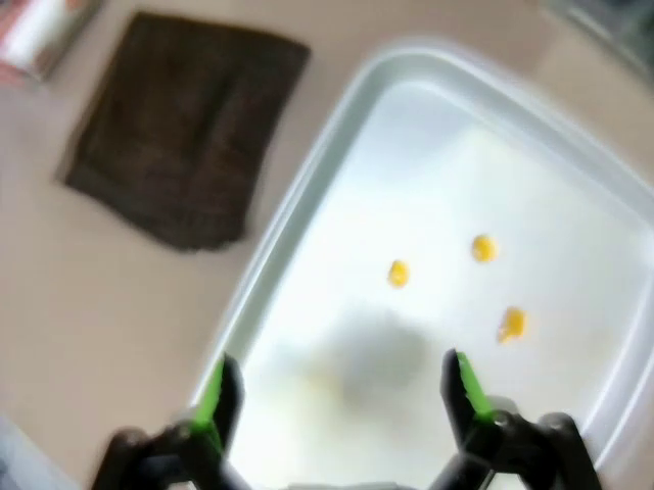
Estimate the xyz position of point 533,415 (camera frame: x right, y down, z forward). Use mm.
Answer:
(153, 121, 227)

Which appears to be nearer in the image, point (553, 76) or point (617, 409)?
point (617, 409)

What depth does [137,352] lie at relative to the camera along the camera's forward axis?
0.822ft

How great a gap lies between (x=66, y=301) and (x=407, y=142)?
29.7cm

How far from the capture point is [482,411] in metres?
0.089

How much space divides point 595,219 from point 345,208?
19.5cm

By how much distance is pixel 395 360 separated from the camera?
237 mm

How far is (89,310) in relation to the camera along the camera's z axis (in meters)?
0.255

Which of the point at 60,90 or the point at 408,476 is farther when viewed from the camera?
the point at 60,90

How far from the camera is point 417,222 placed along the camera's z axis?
0.793 feet

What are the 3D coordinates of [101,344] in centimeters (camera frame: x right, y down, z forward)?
(-17.9, 7.3, 25.3)

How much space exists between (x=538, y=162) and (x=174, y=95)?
27.7 cm

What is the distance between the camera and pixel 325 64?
25.5cm

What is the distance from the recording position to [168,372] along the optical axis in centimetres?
24.8

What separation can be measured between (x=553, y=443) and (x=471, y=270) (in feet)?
0.575

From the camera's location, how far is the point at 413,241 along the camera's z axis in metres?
0.241

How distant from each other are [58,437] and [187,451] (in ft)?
0.984

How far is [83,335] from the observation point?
10.01 inches

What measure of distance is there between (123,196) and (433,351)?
0.246 metres

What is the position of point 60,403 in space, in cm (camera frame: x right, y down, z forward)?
(-24.0, 13.6, 25.4)
